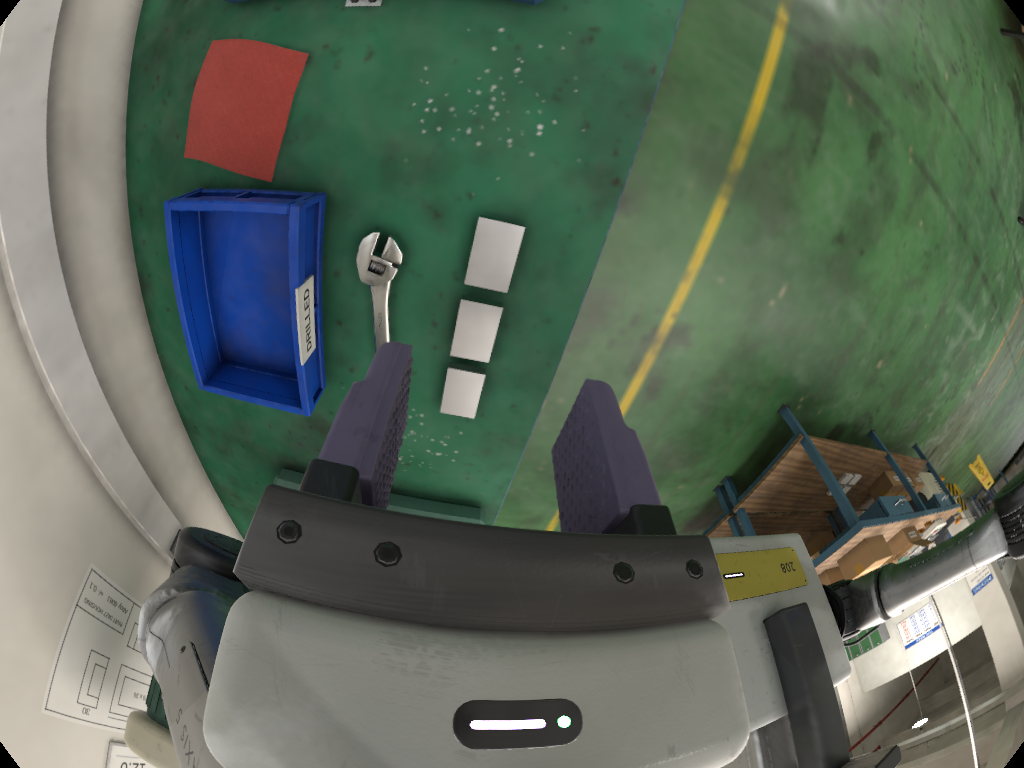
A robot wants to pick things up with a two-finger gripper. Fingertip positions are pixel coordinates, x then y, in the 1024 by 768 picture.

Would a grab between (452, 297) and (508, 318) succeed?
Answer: Yes

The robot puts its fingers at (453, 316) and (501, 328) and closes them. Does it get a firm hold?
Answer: Yes

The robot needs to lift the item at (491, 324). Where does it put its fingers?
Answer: [[447, 321], [503, 333]]

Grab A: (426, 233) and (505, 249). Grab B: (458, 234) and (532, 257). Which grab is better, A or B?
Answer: B

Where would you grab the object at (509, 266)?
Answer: [[463, 246], [525, 259]]

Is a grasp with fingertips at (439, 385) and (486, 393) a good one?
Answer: Yes

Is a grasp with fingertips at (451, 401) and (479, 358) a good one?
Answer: No

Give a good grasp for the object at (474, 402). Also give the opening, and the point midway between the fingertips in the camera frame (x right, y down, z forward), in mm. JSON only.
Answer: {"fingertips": [[438, 384], [487, 393]], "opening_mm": 70, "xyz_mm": [-68, 7, 520]}

